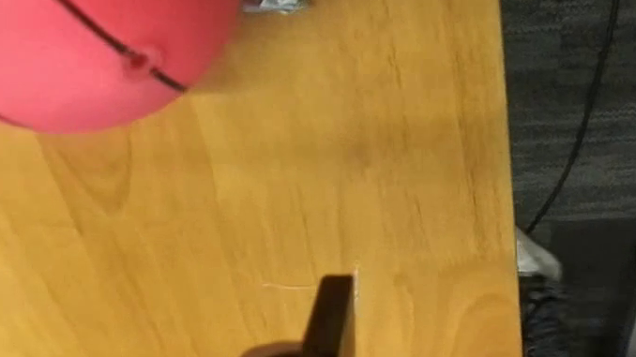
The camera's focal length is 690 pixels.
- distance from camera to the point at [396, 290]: 0.365 meters
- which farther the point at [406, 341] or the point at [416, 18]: the point at [406, 341]
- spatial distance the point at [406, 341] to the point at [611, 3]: 0.993 meters
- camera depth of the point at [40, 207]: 0.360 meters
